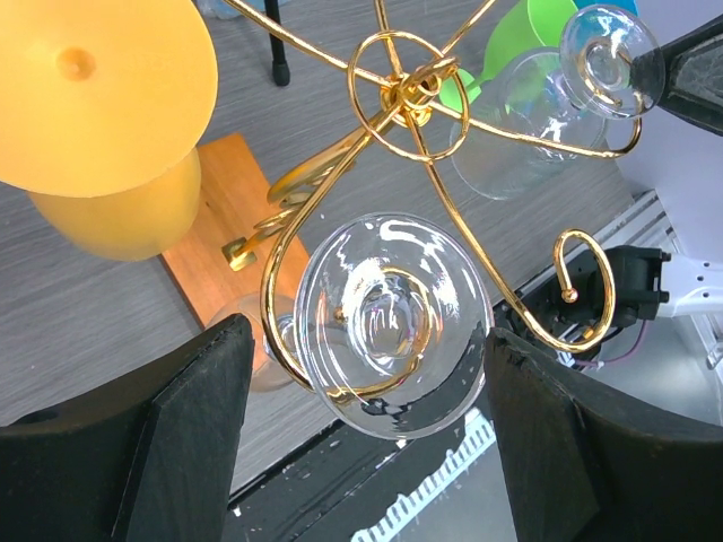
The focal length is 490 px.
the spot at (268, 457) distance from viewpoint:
0.46 meters
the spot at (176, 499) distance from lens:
0.09 meters
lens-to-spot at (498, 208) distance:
0.64 meters
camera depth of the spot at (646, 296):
0.51 meters
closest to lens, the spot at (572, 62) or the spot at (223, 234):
the spot at (572, 62)
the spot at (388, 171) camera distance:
0.57 meters
